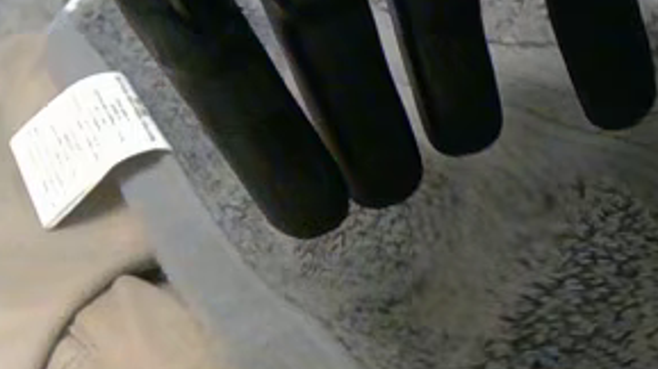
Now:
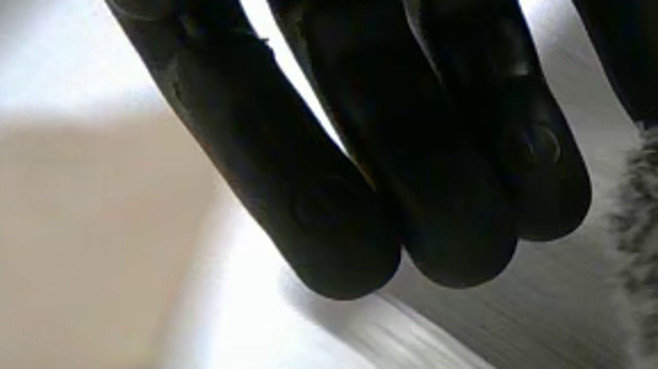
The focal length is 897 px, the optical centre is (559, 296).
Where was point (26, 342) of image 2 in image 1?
[25, 225]
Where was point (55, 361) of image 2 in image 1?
[53, 239]
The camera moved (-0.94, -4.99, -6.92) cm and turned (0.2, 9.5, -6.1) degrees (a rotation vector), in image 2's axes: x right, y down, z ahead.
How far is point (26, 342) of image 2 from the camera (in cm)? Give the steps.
In image 1: (25, 225)
Lens distortion: small
Without the rotation = (25, 225) rotated by (-0.2, -9.5, 6.1) degrees = (-188, 148)
Parallax in x = -188 - 26 = -214 px
Pixels from centre = -188 - 559 = -747 px
Depth = (focal length * move right - pixels from centre * move ahead) / parallax = (897 * (-0.94) - (-747) * (-6.92)) / (-214) = (-843.18 - 5169.24) / (-214) = -6012.42 / (-214) = 28.1 cm
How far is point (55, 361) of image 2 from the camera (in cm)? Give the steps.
In image 1: (53, 239)
Lens distortion: small
Without the rotation = (53, 239) rotated by (-0.2, -9.5, 6.1) degrees = (-155, 167)
Parallax in x = -155 - 55 = -210 px
Pixels from centre = -155 - 559 = -714 px
Depth = (focal length * move right - pixels from centre * move ahead) / parallax = (897 * (-0.94) - (-714) * (-6.92)) / (-210) = (-843.18 - 4940.88) / (-210) = -5784.06 / (-210) = 27.5 cm
